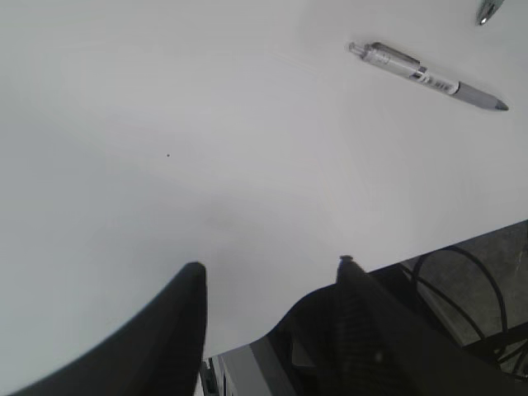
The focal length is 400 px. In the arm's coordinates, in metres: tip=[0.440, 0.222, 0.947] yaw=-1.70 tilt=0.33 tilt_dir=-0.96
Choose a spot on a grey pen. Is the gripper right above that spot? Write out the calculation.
Grey pen: pixel (380, 55)
Spot straight below the gripper: (208, 193)
Error right in the image ≈ 0.127 m
Error up in the image ≈ 0.099 m
Image right, in the arm's axes = (cos(yaw), sin(yaw)) = (cos(-1.70), sin(-1.70)) = (-0.129, -0.992)
Image up, in the arm's axes = (-sin(yaw), cos(yaw)) = (0.992, -0.129)
Move = error right × image right + error up × image up = 0.127 × (-0.129, -0.992) + 0.099 × (0.992, -0.129) = (0.082, -0.139) m
New position = tip + move = (0.440, 0.222) + (0.082, -0.139) = (0.522, 0.083) m
Length of the move = √(0.082² + (-0.139)²) = 0.161 m
Lined up (within 0.02 m)? 0.161 ≥ 0.02, so no
